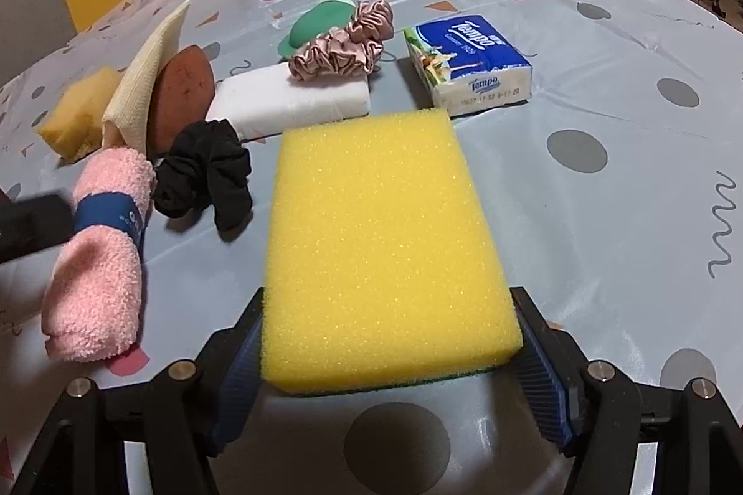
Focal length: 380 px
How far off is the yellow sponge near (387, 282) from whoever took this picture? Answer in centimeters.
10.3 cm from the camera.
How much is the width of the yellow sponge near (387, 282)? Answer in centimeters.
Something like 6.8 cm.
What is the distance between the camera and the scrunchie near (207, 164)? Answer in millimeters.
It's roughly 152 mm from the lens.
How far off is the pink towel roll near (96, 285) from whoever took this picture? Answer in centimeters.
11.8 cm from the camera.
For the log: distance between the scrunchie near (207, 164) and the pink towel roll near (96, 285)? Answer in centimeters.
Best guess: 7.2 cm.
